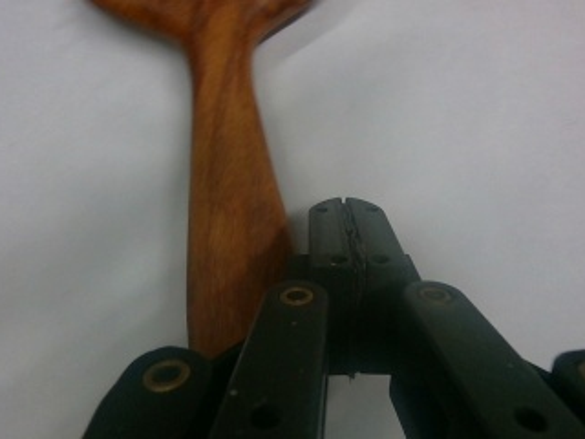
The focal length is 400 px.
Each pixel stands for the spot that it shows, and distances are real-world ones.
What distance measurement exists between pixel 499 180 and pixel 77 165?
0.131 metres

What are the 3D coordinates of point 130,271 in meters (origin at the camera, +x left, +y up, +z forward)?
(0.047, -0.015, 0.116)

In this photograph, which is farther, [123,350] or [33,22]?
[33,22]

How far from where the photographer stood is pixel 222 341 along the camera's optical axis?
92 mm

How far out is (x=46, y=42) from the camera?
13.1 centimetres

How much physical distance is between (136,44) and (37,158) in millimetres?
48

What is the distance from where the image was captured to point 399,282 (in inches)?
3.05

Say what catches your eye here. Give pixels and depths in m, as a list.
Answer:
- handle [231, 209]: 0.097 m

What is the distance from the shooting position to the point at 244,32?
0.109 m

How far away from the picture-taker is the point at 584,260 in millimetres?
117

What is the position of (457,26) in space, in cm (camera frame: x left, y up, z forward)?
(-5.7, 6.6, 13.3)

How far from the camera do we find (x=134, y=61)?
0.426 feet

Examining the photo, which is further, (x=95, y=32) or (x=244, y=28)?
(x=95, y=32)

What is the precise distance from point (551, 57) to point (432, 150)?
0.055 meters

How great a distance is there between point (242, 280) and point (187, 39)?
0.068 m

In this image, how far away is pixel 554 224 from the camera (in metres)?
0.119

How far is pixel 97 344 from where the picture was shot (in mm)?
112
